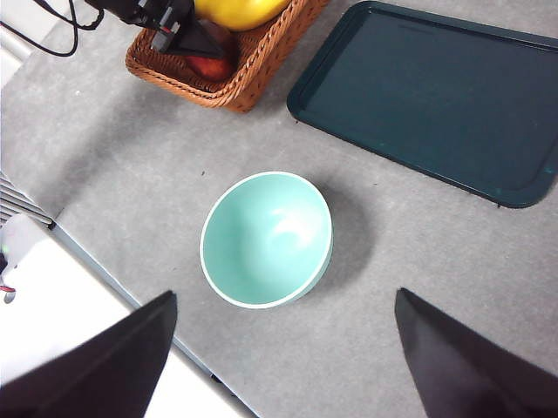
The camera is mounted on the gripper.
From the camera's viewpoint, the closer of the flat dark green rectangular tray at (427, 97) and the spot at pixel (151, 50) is the flat dark green rectangular tray at (427, 97).
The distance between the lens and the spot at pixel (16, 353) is 45.0 cm.
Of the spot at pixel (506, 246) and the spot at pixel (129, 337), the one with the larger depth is the spot at pixel (506, 246).
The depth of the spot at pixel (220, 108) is 48.3 cm.
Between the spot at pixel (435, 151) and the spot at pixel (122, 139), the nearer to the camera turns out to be the spot at pixel (435, 151).
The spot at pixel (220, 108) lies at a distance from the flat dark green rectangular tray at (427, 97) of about 24.1 cm.
